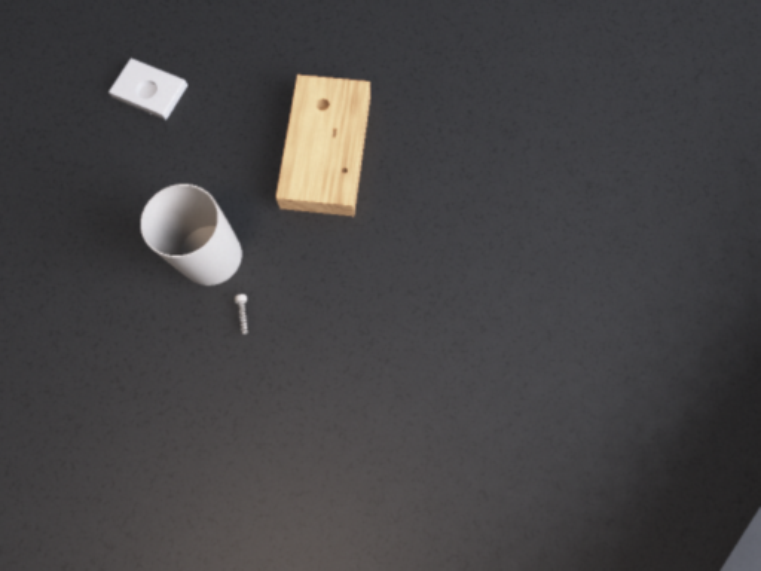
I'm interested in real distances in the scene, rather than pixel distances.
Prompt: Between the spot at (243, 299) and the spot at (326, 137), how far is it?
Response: About 191mm

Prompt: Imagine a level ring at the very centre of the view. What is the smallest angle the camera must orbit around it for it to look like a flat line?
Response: About 74°

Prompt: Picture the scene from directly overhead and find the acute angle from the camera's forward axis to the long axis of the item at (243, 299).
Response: About 8°

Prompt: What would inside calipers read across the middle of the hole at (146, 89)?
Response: About 24mm

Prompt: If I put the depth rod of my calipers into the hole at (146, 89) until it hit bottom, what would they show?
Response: About 8mm

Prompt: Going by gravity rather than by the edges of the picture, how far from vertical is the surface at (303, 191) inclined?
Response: About 90°

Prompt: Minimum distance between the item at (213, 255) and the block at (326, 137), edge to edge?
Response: About 55mm

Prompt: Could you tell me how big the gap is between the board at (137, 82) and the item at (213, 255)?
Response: About 141mm

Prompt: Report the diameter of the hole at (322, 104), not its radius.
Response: About 15mm

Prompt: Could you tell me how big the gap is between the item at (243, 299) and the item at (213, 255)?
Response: About 23mm

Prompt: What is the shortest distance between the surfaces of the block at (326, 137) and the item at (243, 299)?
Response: About 102mm

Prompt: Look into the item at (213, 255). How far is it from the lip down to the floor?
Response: About 93mm

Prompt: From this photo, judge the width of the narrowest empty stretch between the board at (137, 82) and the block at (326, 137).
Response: About 130mm

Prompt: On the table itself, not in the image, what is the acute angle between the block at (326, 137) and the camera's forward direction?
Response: About 9°

